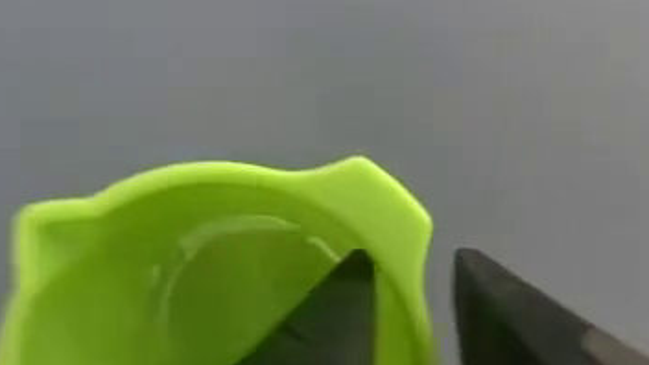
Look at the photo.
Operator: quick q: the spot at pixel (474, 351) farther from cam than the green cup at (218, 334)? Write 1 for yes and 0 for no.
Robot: 0
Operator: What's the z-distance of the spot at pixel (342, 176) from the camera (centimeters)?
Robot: Roughly 8.8 cm.
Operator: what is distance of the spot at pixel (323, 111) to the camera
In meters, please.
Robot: Roughly 0.117 m.
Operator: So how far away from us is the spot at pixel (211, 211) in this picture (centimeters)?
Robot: Roughly 10.5 cm.
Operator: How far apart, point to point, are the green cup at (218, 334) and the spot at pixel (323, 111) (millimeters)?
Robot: Roughly 46 mm.
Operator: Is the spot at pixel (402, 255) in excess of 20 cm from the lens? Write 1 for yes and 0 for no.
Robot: 0
